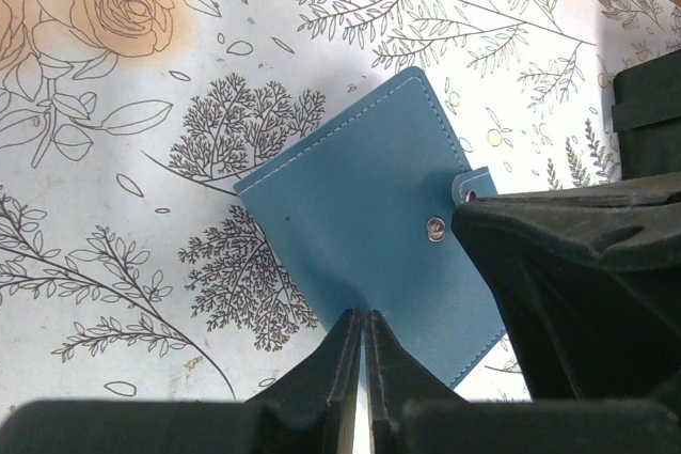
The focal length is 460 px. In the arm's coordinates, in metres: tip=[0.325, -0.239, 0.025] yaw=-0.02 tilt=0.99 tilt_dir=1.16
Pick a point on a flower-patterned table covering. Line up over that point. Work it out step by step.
Flower-patterned table covering: at (106, 291)
Where the gripper would land: (363, 318)
Error right in the picture ≈ -0.073 m
Error up in the picture ≈ 0.010 m
Picture right, in the arm's axes = (cos(yaw), sin(yaw)) = (cos(-0.02), sin(-0.02)) = (1.000, -0.020)
Picture up, in the arm's axes = (-sin(yaw), cos(yaw)) = (0.020, 1.000)
Move = error right × picture right + error up × picture up = -0.073 × (1.000, -0.020) + 0.010 × (0.020, 1.000) = (-0.073, 0.011) m
Goal = tip + move = (0.325, -0.239) + (-0.073, 0.011) = (0.252, -0.228) m
Distance to move = √((-0.073)² + 0.011²) = 0.074 m
Already lined up (within 0.02 m)? 0.074 ≥ 0.02, so no
